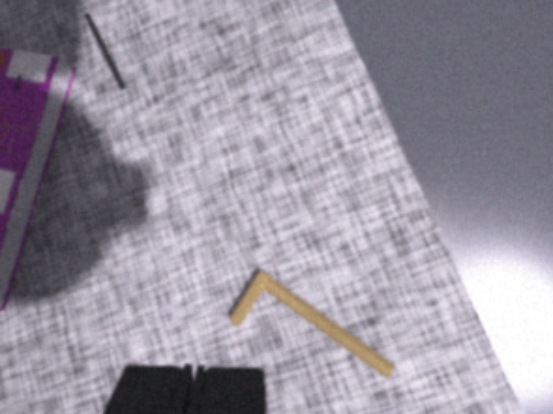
[request] I need to center on the driver bit. Shift left or right? Answer in a sentence.
[reply] Pretty sure it's left.
[request] Would you need to slide right to line up with the hex key?
[reply] yep
[request] How far are the fingers' ends from the surface at [330, 193] in mm? Roughly is fine. Tell me briefly.
[reply] 139 millimetres from the fingertips.
[request] Give the vertical distance between the gripper's pointing direction and the driver bit in the hand-mounted camera view. (in mm) Roughly is fine. Tell me briefly.
[reply] Just 84 millimetres up.
